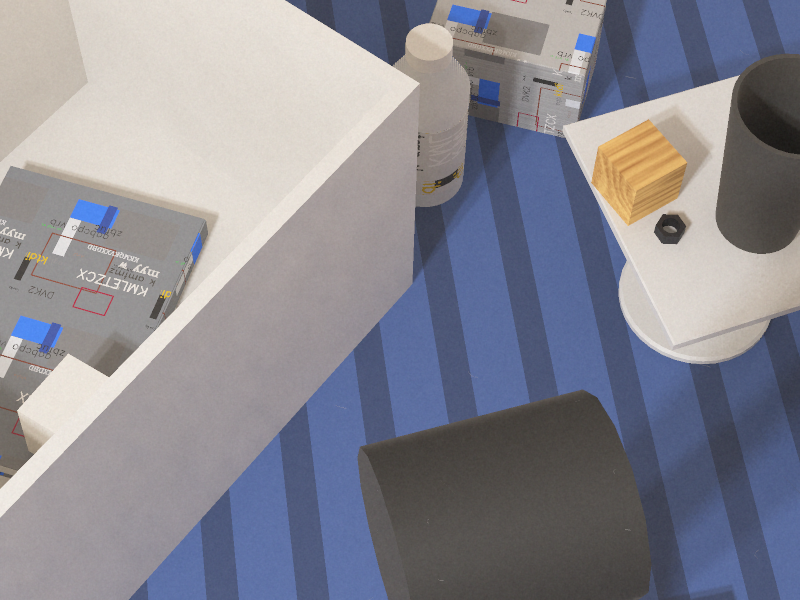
What is the depth value of the cube at pixel column 638, row 172, in m?
0.989 m
What's the distance from my viewpoint to the bottle at pixel column 437, row 112, in m?
1.078 m
In this picture, how far from the camera is the box at pixel column 525, row 57, in m?
1.141 m
Please tell me the depth of the book at pixel column 80, row 284 as seen from the camera. (Unit: m)
1.107 m
The surface at column 702, row 452 is how far from the camera, in m?
1.073 m
Camera-to-surface at column 194, row 303 range, in m?
0.870 m
I want to know how far the surface at column 702, row 452 is from the bottle at pixel column 437, row 112. (Unit: m)
0.278 m
